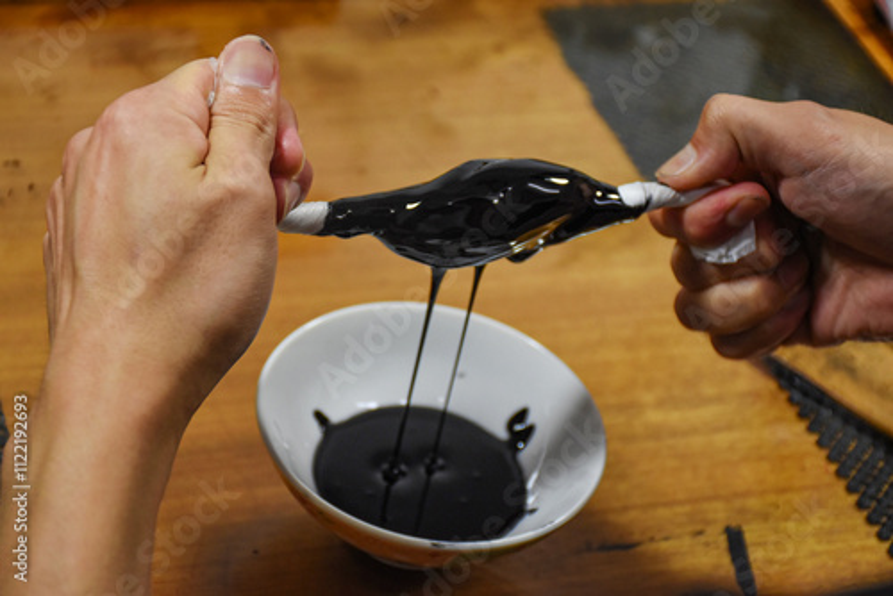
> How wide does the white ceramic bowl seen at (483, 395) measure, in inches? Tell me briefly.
In reality, the white ceramic bowl seen at (483, 395) is 4.6 in wide.
